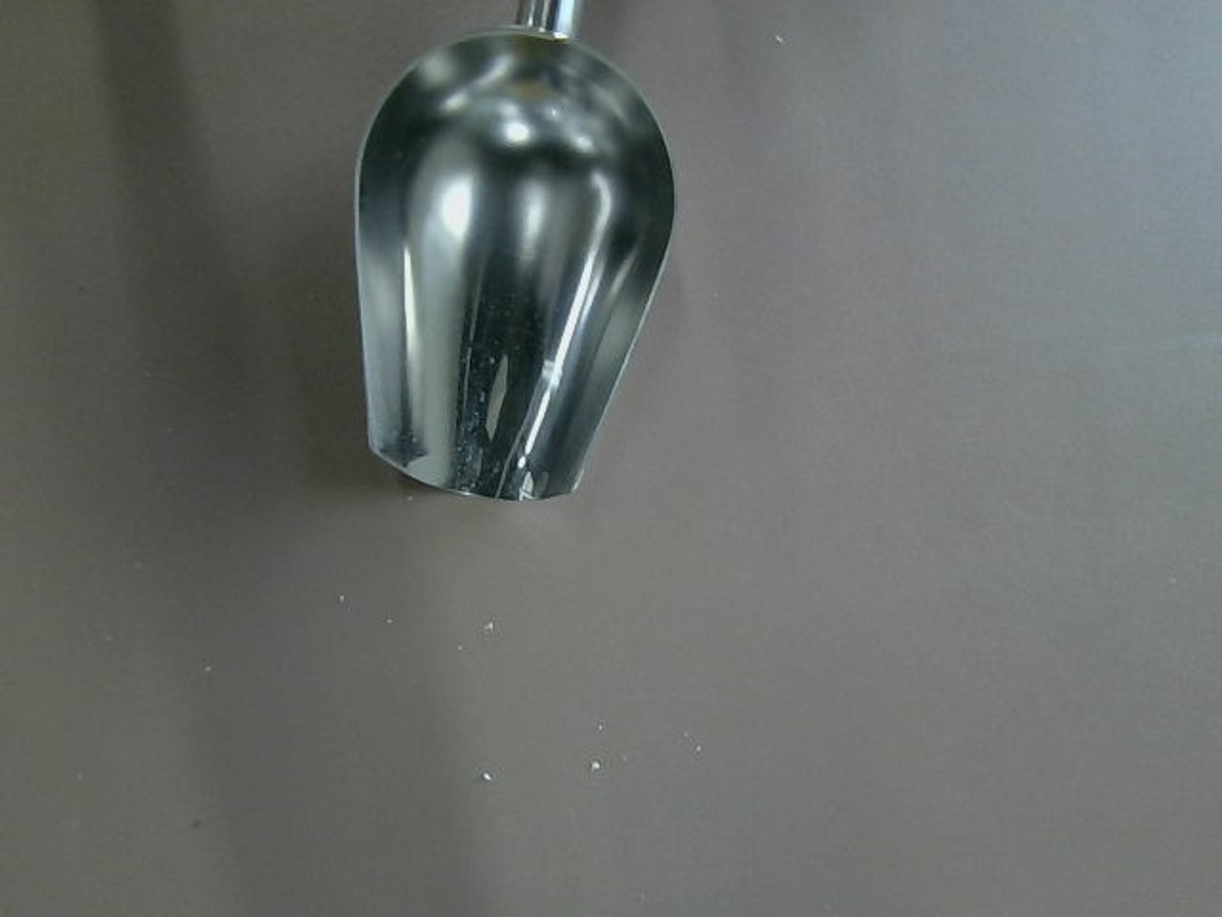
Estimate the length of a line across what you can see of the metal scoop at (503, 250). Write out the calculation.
Real size ≈ 9.4 cm
Edge pixels: (358, 250), (665, 250)
Size in pixels = 665 − 358 = 307 px
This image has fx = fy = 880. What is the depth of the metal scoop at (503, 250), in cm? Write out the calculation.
Distance from the camera = focal length × real size / size in pixels = 880 × 9.4 / 307 = 26.9 cm
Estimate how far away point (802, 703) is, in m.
0.322
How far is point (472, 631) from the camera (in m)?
0.317
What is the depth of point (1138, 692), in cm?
32.5
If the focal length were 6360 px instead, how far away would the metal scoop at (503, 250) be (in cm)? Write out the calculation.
Distance from the camera = focal length × real size / size in pixels = 6360 × 9.4 / 307 = 194.7 cm
